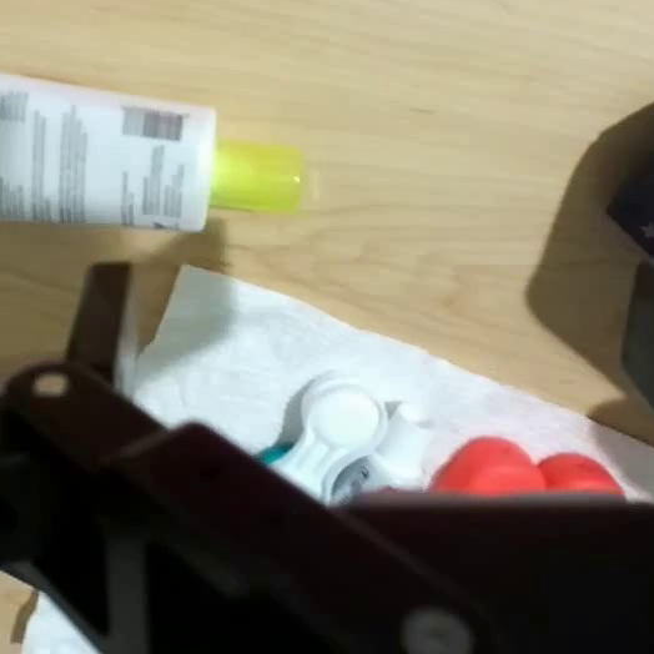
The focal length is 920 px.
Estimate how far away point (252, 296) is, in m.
0.317
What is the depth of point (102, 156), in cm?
27.3
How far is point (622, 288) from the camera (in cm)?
33.6
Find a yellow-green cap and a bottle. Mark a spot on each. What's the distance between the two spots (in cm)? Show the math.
Yellow-green cap: at (256, 184), depth ≈ 28.1 cm
Bottle: at (18, 146), depth ≈ 27.5 cm
Offset across the image ≈ 7.3 cm
Depth offset = 28.1 − 27.5 = 0.6 cm
Total distance = √(offset across the image² + depth offset²) = √(7.3² + 0.6²) = 7.3 cm
